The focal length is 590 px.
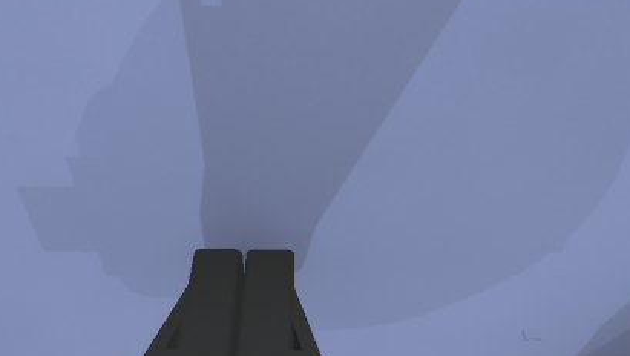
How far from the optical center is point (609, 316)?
5.15 inches

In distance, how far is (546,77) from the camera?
89 millimetres

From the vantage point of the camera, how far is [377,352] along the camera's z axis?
0.455 ft

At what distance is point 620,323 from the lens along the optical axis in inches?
5.22

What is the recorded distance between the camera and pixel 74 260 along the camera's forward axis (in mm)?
114

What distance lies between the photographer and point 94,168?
0.10m
